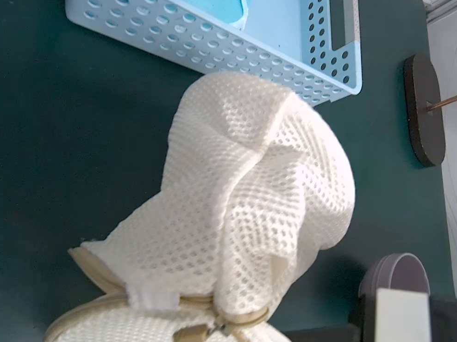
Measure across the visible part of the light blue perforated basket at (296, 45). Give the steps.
Real span: about 28.8 cm
Edge pixels: (79, 24), (358, 24)
Apparent span = 358 - 79 = 279 px
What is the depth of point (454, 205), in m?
0.705
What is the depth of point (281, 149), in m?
0.152
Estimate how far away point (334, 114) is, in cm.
45.8
